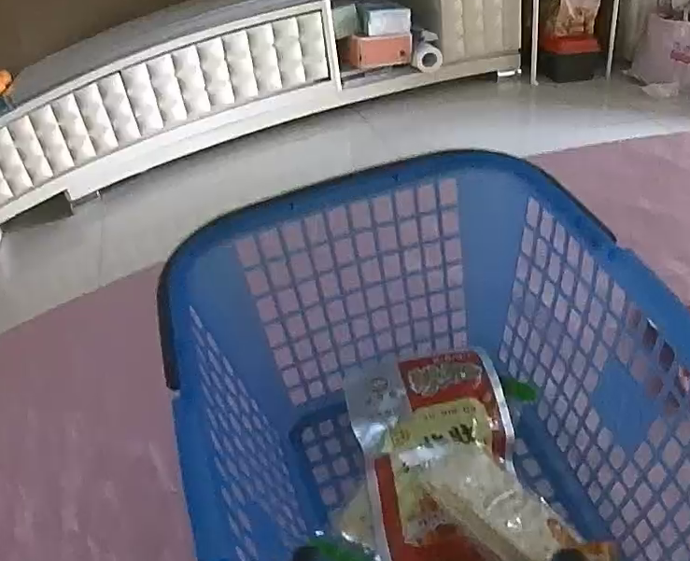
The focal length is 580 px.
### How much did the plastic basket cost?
I can't tell its price from a photo.

### Camera-wise, the surface at column 9, row 296 or the spot located at column 35, row 494, which is closer? Reply in plain English.
Closer: the spot located at column 35, row 494

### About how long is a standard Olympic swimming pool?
An Olympic swimming pool is 50 metres long.

### In this image, which is closer: the red-and-yellow packet located at column 445, row 399 or the white sideboard located at column 201, row 91? Reply in plain English.
Should be the red-and-yellow packet.

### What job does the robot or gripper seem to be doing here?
Handling packaged items in a basket

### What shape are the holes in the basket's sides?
Roughly square or rectangular

### what is distance of the blue basket located at column 574, row 307 to the camera
(in cm) Reply in plain English.
Depth: 23.4 centimetres.

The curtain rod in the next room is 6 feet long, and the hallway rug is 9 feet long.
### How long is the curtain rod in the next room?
6 feet

